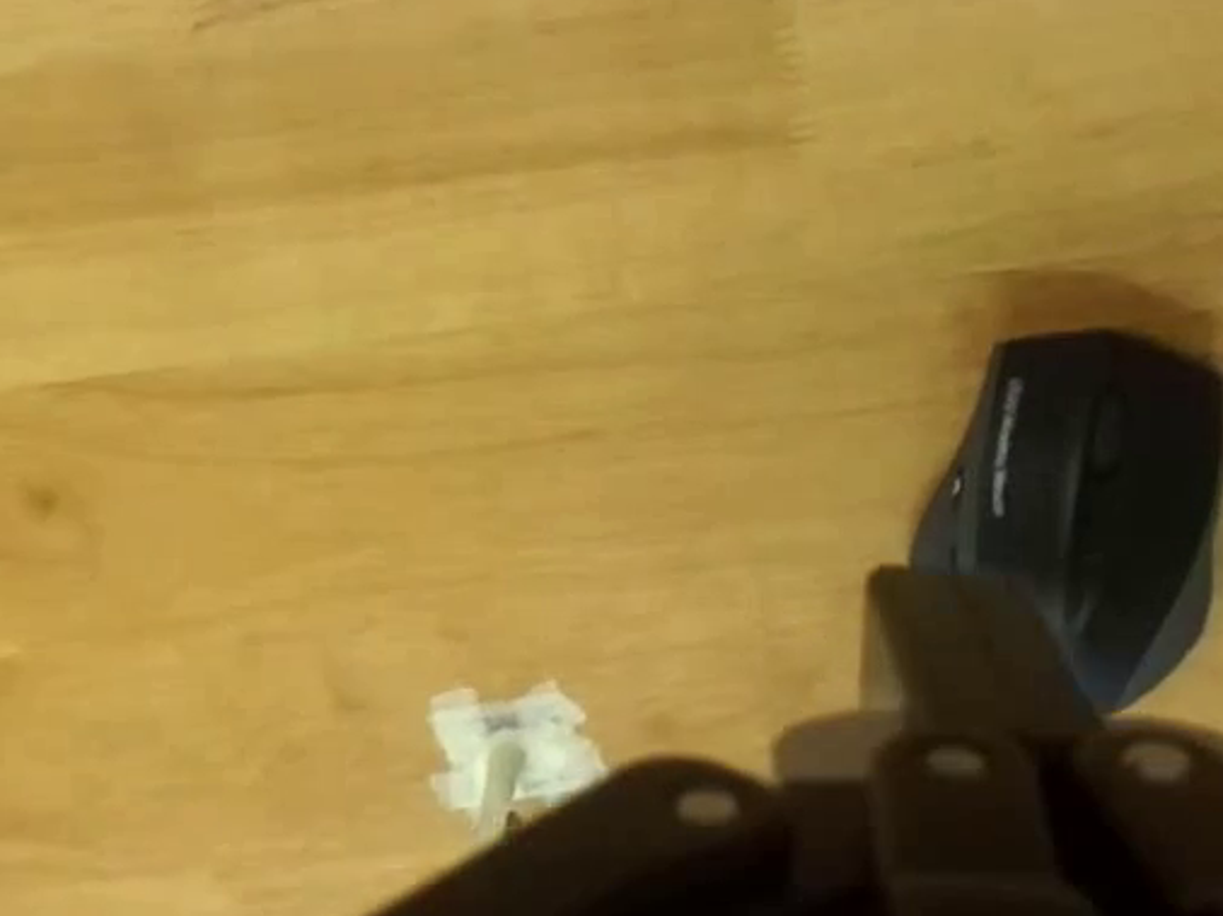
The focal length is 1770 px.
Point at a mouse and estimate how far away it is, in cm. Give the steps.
Position in the image: (1105, 455)
Opposite edges: (957, 448), (1212, 559)
Apparent span = sqrt((1212 - 957)^2 + (559 - 448)^2) = 278 px
Physical span ≈ 6.2 cm
Depth = focal length * physical span / apparent span = 1770 * 6.2 / 278 = 39.5 cm
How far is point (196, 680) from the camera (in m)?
0.483
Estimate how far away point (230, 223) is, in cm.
42.3
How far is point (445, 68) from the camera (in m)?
0.401
